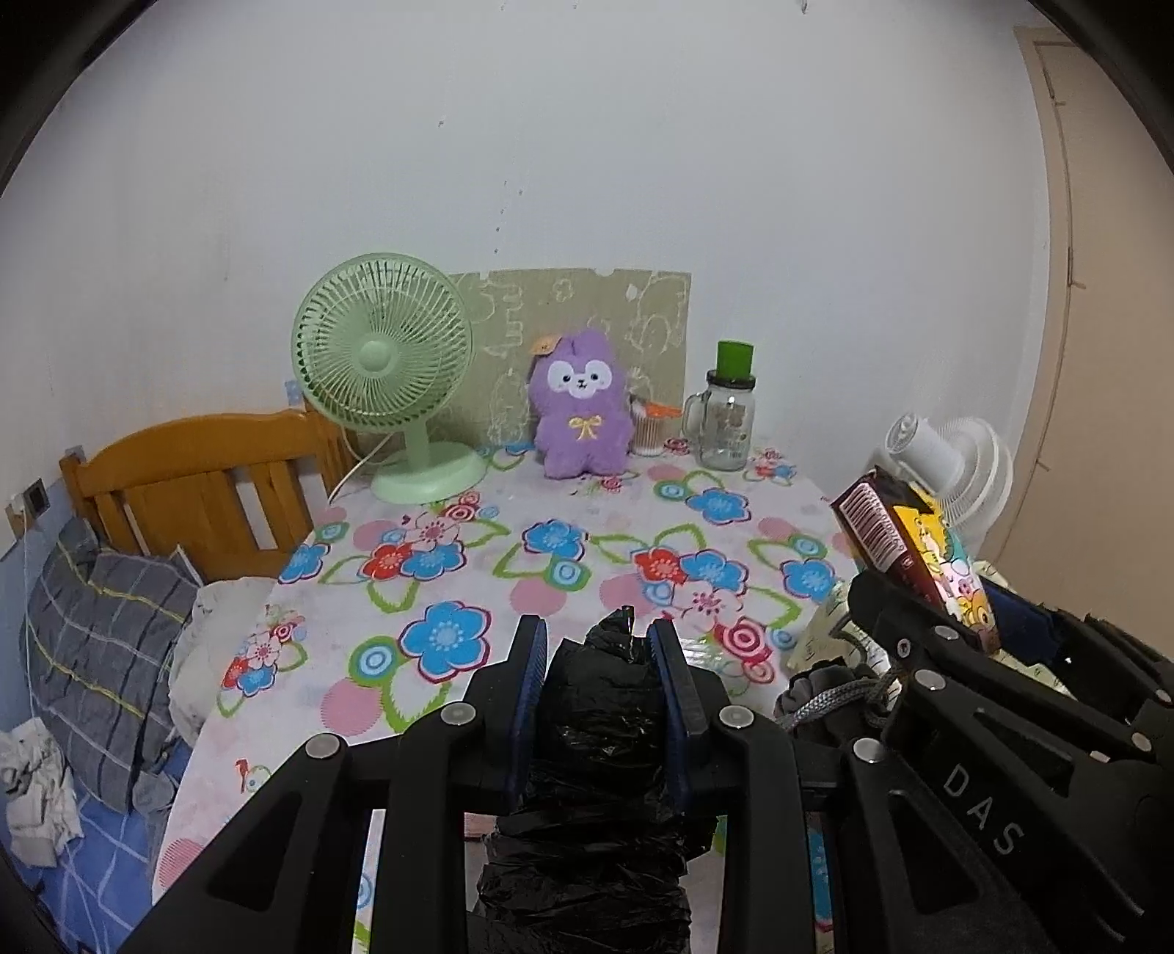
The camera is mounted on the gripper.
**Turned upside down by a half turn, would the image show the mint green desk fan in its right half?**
yes

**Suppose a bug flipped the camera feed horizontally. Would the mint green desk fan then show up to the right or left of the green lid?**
right

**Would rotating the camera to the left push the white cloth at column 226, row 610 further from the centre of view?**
no

